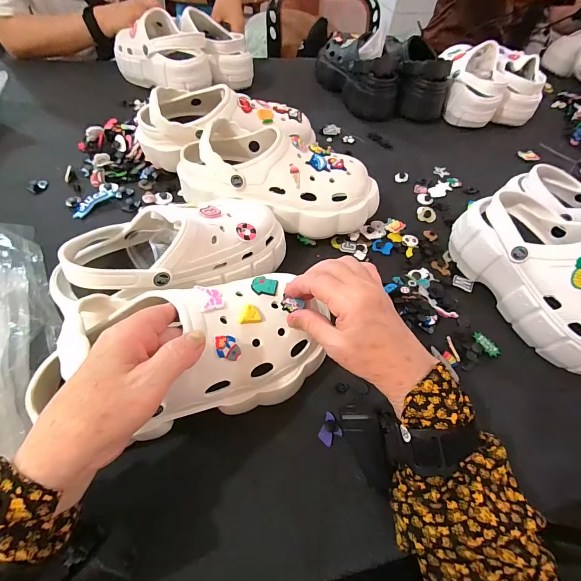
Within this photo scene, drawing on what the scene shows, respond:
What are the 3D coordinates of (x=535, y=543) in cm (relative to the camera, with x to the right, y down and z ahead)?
(18.2, 18.8, 24.0)

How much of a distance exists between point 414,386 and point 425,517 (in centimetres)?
10.1

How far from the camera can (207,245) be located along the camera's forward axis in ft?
1.080

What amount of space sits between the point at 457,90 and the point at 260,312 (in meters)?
0.694

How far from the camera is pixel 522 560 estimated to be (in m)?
0.223

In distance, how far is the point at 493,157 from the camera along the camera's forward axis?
65.4 centimetres

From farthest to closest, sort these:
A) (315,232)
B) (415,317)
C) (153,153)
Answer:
(153,153) > (315,232) > (415,317)

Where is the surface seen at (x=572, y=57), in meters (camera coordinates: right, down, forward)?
(0.765, -0.632, 0.874)

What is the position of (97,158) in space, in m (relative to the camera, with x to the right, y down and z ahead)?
(-0.311, -0.212, 0.518)

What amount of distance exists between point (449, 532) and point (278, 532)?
13.9 centimetres

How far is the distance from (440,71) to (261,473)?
2.513 ft

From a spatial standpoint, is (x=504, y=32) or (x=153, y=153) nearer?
(x=153, y=153)

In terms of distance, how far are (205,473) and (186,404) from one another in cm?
7.8

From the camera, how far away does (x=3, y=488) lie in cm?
16.6

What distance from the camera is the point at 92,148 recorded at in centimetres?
52.2

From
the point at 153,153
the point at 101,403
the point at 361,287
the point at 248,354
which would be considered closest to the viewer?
the point at 101,403

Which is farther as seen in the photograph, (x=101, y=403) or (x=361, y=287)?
(x=361, y=287)

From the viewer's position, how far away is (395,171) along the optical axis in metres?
0.599

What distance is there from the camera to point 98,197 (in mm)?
473

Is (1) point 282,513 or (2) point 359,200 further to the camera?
(2) point 359,200

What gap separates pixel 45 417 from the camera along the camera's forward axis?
0.587 feet

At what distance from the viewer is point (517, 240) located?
37.6cm

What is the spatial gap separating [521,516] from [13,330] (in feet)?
1.556
